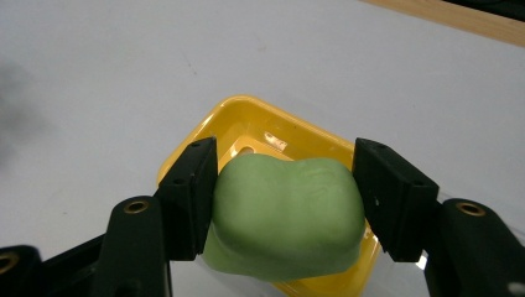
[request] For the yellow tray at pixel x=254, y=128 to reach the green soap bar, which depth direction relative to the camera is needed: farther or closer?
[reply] Closer.
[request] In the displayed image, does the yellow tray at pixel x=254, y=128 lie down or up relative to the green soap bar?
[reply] Up.
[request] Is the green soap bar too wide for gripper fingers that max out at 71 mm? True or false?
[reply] False.
